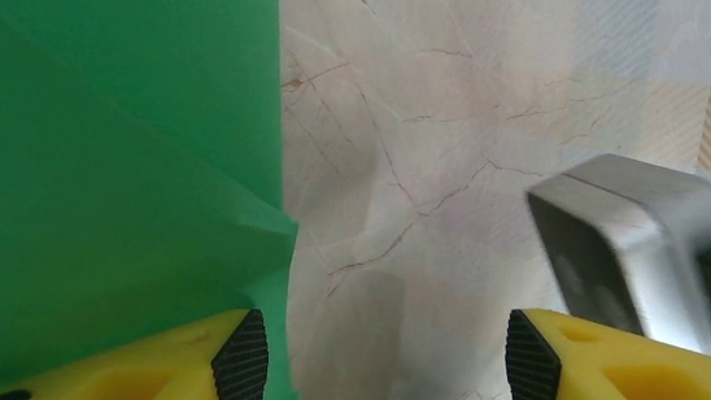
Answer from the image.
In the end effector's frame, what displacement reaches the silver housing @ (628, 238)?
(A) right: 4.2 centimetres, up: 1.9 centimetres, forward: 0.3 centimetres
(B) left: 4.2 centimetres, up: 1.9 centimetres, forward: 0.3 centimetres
A

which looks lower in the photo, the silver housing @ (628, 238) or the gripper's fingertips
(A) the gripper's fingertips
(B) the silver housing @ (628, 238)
A

